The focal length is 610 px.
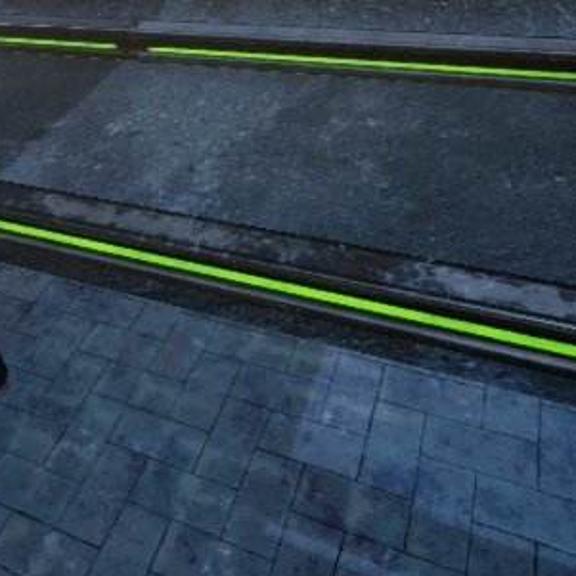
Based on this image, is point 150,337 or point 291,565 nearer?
point 291,565

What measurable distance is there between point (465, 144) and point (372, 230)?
9.24ft

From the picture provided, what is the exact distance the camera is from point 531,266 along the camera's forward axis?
870 cm

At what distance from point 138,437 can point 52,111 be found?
9052 mm

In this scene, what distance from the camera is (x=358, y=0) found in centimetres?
1353

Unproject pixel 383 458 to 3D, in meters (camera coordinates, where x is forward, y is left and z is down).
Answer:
(5.39, -0.71, 1.37)

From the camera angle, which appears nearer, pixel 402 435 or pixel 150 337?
pixel 402 435

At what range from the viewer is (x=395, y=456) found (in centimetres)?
541

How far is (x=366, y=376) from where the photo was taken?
5.98m

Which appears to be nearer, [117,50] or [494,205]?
[494,205]

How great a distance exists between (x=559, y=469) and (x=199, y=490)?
2.79 m

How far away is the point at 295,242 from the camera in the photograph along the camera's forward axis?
25.8ft

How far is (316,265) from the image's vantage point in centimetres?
758

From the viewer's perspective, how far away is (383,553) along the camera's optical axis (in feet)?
15.9

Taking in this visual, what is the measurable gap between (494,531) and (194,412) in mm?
2462

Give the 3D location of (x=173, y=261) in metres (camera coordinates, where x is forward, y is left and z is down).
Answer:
(8.32, 1.61, -0.38)

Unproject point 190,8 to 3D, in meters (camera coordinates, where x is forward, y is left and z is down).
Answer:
(14.34, 2.39, -6.84)

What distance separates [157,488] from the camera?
506cm

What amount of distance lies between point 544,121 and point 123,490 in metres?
9.53

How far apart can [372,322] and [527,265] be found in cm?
240

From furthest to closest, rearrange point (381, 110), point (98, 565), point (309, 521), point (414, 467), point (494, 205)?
point (381, 110) → point (494, 205) → point (414, 467) → point (309, 521) → point (98, 565)

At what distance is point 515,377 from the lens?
7255mm

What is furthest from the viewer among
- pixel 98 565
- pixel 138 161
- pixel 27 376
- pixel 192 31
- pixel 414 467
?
pixel 192 31
